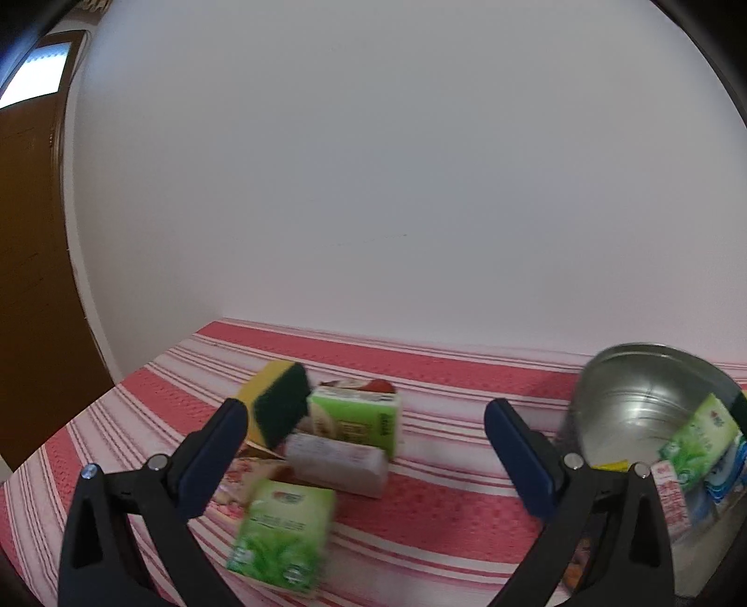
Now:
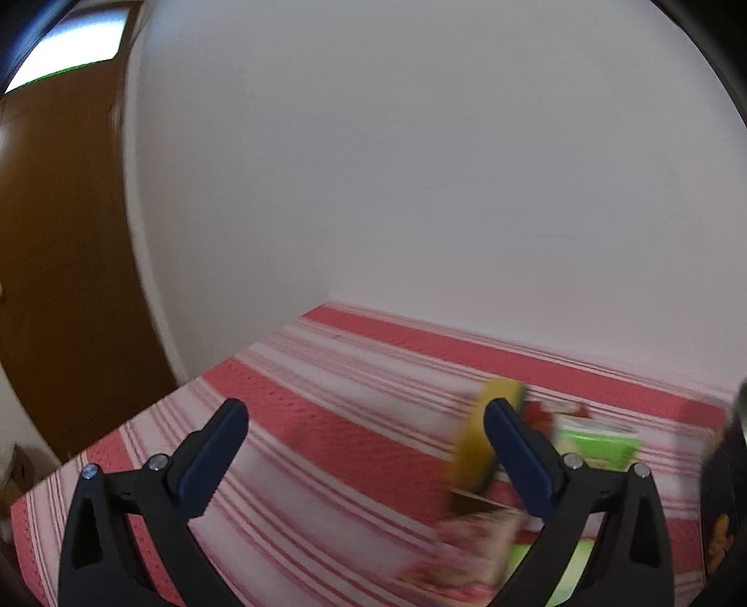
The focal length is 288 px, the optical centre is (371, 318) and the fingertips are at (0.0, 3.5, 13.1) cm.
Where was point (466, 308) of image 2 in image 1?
[326, 310]
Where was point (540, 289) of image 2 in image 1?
[384, 285]
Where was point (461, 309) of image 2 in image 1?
[321, 311]
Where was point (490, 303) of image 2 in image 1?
[344, 302]
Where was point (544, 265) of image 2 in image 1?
[384, 262]
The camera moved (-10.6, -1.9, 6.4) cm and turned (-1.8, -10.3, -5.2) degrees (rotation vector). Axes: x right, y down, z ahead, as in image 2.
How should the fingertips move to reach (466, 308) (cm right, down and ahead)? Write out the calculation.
Same point in image 1: (326, 310)
Lens distortion: small
Without the rotation = (326, 310) rotated by (1.8, 10.3, 5.2) degrees = (379, 299)
Disparity in x = 379 - 466 = -87 px
Pixels from centre = 379 - 371 = 8 px
Depth = (focal length * move right - pixels from centre * move ahead) / disparity = (288 * (-10.6) - 8 * 6.4) / (-87) = (-3052.8 - 51.2) / (-87) = -3104 / (-87) = 35.7 cm
Right of the camera: about 12.2 cm
Down from the camera: about -1.3 cm
From the fingertips = (right, down, depth) - fingertips = (12.2, -1.3, 35.7) - (0.0, 3.5, 13.1) = (12.2, -4.8, 22.6) cm
Would closing now pinch that exact spot? no
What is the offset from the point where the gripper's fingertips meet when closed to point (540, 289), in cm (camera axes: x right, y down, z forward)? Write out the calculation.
Same point in image 1: (384, 285)
Lens distortion: too large to triangulate
Depth by eye: about 29.6 cm
Right of the camera: about 19.8 cm
Down from the camera: about -3.4 cm
From the fingertips = (right, down, depth) - fingertips = (19.8, -3.4, 29.6) - (0.0, 3.5, 13.1) = (19.8, -6.9, 16.5) cm
Would closing now pinch that exact spot? no
